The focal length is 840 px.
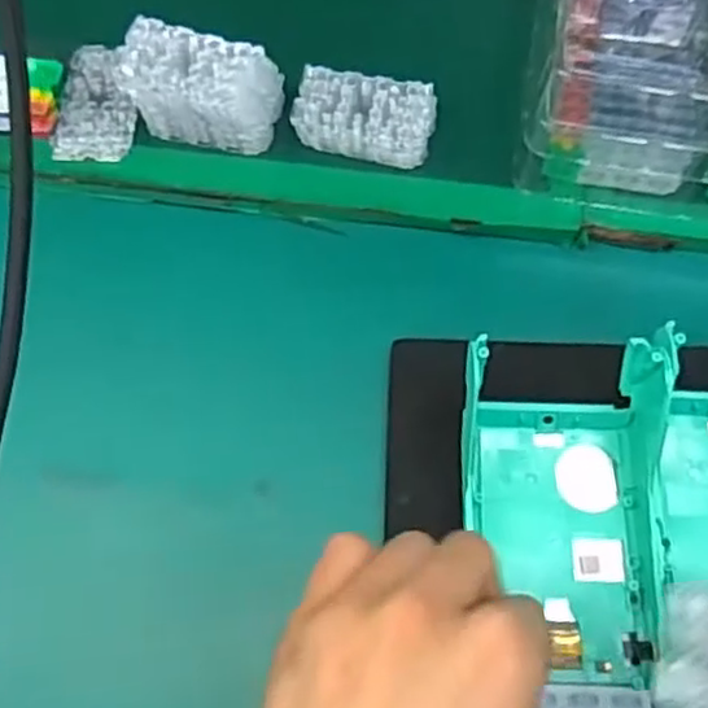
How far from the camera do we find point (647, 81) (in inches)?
15.36

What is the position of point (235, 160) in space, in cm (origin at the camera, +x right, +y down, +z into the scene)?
(-6.1, -9.9, 42.5)

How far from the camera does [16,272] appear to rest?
0.719 feet

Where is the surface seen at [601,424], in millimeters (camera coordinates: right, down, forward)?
(108, 31, 364)

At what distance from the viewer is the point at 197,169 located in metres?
0.423

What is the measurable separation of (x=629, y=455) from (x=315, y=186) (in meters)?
0.199

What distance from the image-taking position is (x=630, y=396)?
1.155 ft

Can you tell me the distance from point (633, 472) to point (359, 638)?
17.3 centimetres

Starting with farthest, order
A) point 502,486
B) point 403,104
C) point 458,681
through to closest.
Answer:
1. point 403,104
2. point 502,486
3. point 458,681

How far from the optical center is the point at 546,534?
1.160 feet

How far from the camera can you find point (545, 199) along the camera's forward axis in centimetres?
40.7

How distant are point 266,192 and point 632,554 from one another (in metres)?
0.241

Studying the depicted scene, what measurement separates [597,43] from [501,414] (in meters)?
0.193

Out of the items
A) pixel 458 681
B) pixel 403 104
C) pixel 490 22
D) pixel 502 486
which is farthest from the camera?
pixel 490 22

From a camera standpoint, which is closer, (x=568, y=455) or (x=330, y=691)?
(x=330, y=691)

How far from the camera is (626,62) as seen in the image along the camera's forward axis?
15.55 inches

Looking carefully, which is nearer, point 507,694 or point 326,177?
point 507,694

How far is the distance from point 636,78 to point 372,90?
12.8 centimetres

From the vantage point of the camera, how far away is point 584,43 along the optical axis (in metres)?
0.404

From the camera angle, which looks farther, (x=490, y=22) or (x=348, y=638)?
(x=490, y=22)

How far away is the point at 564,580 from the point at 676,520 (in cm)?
5.3

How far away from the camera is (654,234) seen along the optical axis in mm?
403

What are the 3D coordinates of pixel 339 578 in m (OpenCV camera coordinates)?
(-0.004, 0.068, 0.261)
